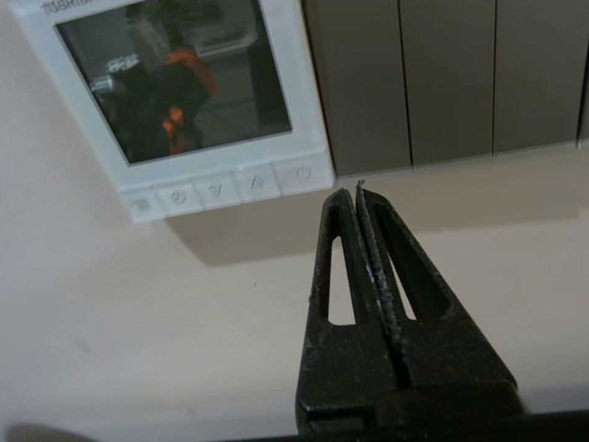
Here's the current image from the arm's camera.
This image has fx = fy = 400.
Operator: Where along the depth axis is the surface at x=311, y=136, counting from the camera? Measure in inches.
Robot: 5.3 inches
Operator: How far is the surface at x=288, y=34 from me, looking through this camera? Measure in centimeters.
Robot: 11.7 centimeters
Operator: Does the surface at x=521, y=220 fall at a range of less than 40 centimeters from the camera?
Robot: yes
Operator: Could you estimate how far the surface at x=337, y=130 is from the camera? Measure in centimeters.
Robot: 13.4 centimeters
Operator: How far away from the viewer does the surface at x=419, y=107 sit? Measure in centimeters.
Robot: 12.8 centimeters
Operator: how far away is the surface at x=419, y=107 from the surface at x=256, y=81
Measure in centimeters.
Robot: 5.3 centimeters
